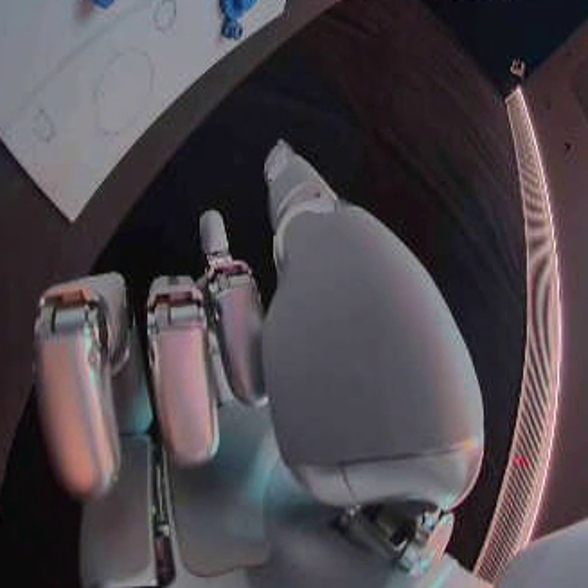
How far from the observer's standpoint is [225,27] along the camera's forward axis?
0.19 metres

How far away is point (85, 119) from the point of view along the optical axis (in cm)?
11.6

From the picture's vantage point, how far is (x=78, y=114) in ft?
0.35

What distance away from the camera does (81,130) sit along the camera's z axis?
0.389 ft
